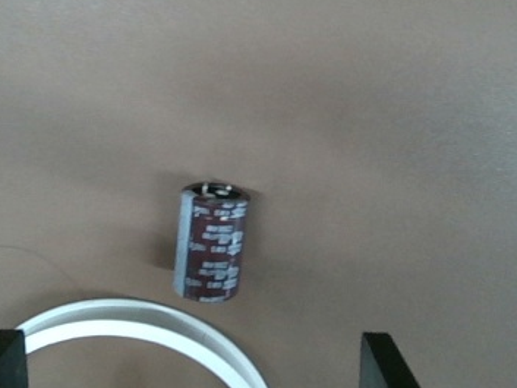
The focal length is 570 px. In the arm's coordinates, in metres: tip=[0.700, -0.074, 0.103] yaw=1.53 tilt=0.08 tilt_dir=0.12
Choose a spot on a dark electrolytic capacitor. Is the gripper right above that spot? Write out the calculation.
Dark electrolytic capacitor: pixel (213, 214)
Where the gripper would land: (202, 264)
Gap right in the image ≈ 0.005 m
Gap up in the image ≈ 0.021 m
Image right, in the arm's axes = (cos(yaw), sin(yaw)) = (cos(1.53), sin(1.53)) = (0.041, 0.999)
Image up, in the arm's axes = (-sin(yaw), cos(yaw)) = (-0.999, 0.041)
Move = gap right × image right + gap up × image up = 0.005 × (0.041, 0.999) + 0.021 × (-0.999, 0.041) = (-0.021, 0.006) m
Goal = tip + move = (0.700, -0.074) + (-0.021, 0.006) = (0.679, -0.068) m
Length of the move = √((-0.021)² + 0.006²) = 0.022 m
Lined up (within 0.02 m)? 0.022 ≥ 0.02, so no
